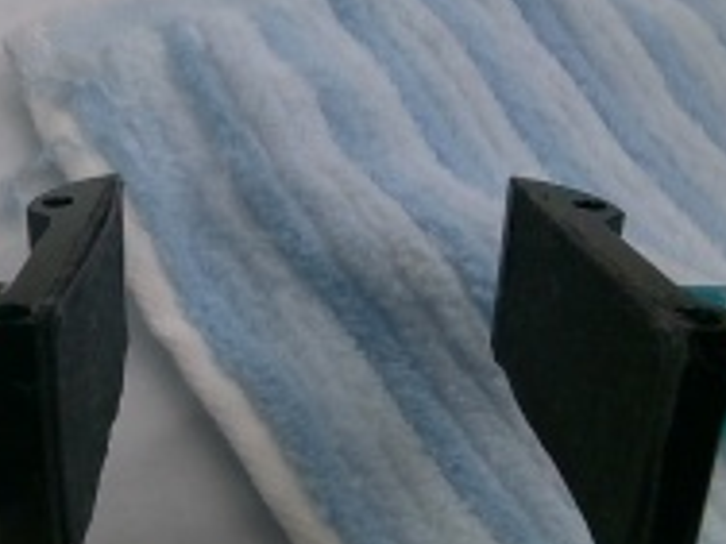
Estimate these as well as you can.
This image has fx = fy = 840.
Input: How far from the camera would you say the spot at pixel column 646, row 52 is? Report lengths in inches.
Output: 7.0 in
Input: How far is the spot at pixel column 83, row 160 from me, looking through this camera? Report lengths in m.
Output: 0.130 m
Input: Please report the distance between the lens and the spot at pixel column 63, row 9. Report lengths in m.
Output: 0.141 m
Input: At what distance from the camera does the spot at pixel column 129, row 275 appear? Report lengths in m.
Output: 0.124 m
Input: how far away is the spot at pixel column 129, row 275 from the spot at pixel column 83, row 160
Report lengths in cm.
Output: 2.2 cm
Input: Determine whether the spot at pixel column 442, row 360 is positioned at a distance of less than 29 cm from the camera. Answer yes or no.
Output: yes
